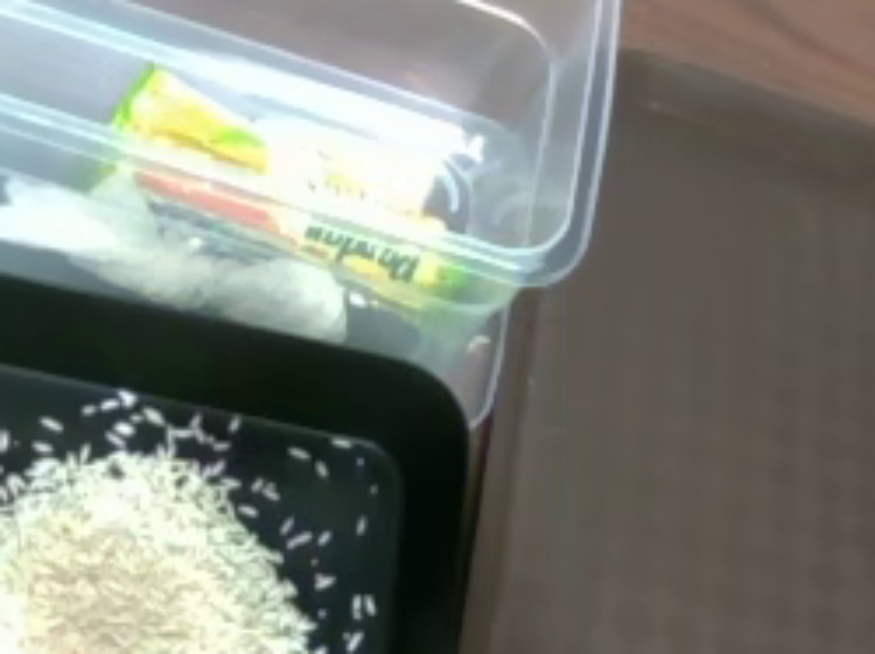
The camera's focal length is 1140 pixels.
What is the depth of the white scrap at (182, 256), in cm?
35.1
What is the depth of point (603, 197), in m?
0.449
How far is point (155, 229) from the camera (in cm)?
33.9
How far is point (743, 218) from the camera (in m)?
0.460
